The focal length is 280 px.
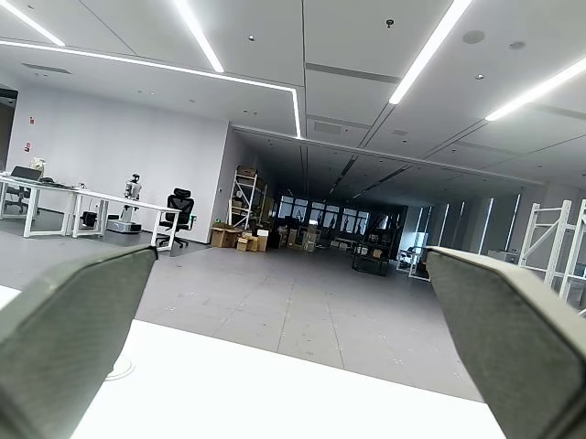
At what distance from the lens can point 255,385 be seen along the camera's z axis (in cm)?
37.2

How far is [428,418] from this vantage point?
37.1 cm

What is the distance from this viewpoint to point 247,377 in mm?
386

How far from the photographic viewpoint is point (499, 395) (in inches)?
2.55

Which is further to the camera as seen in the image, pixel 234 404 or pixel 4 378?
pixel 234 404

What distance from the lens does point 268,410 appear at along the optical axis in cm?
33.3

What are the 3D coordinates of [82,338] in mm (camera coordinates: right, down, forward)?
(-47, 23, 63)

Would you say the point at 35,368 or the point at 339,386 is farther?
the point at 339,386

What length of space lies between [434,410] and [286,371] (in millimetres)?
214

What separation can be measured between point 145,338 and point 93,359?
420mm

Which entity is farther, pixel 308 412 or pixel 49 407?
pixel 308 412

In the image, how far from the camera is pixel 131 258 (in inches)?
3.20

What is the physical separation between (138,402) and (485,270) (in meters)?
0.367

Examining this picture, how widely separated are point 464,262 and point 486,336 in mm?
19

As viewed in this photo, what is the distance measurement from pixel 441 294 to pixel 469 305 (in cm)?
1.3

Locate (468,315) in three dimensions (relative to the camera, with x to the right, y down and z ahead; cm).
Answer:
(4.8, 2.2, 7.5)

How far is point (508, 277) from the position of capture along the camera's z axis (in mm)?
62

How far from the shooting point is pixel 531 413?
0.056 m

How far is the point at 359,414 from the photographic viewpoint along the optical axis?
1.163ft

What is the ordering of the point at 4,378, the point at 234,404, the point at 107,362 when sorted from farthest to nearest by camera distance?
the point at 234,404 > the point at 107,362 > the point at 4,378

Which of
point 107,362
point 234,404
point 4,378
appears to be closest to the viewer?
point 4,378

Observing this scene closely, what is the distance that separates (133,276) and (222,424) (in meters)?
0.289

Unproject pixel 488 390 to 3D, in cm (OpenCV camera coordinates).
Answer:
(4.9, 3.8, 6.8)
